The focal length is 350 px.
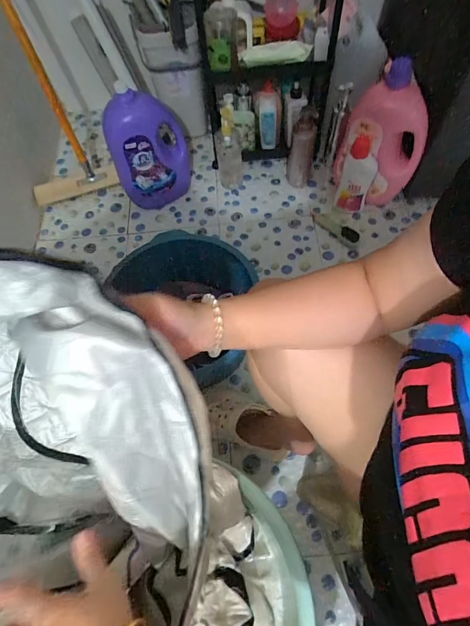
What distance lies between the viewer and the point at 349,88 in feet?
3.339

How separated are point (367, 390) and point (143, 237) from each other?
920 millimetres

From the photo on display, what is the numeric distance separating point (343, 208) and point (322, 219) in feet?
0.235

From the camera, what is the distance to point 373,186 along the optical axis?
1026mm

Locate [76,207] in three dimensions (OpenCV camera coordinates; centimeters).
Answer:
(-52.2, -34.8, 116.3)

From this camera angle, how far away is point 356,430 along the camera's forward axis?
41.6 cm

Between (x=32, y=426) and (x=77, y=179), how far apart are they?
0.934 m

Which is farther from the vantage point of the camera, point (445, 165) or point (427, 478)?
point (445, 165)

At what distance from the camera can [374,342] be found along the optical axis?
0.395 metres

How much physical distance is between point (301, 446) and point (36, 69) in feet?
3.602

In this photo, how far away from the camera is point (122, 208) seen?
1.180 meters

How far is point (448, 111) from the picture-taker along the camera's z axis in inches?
35.82

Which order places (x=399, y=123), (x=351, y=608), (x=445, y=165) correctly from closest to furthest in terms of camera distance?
(x=351, y=608) → (x=399, y=123) → (x=445, y=165)

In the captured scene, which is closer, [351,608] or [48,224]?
[351,608]

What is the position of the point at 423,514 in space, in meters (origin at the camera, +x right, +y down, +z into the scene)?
(0.115, 0.123, 0.216)

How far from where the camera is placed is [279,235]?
1.077 m

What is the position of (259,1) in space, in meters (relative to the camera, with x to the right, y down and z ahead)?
(0.080, -1.016, 1.153)

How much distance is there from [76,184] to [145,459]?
1068 millimetres

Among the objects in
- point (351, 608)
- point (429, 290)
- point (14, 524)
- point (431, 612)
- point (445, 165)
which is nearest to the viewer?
point (431, 612)

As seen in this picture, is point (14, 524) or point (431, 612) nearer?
point (431, 612)

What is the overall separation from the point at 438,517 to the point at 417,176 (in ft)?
3.479

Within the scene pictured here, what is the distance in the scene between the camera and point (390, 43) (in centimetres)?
103.5

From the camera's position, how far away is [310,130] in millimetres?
1054
